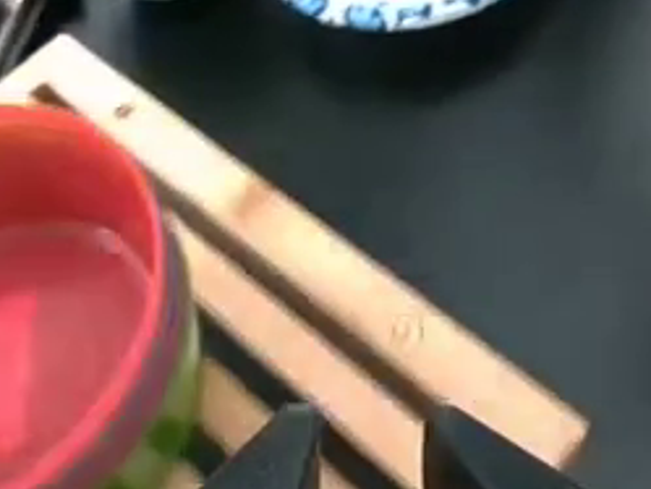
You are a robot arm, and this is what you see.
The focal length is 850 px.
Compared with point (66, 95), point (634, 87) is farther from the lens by 157 mm.
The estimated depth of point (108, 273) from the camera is 243 mm.
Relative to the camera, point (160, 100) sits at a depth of 545 mm.
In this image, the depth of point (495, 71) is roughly 504 mm.
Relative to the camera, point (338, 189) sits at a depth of 484 mm.
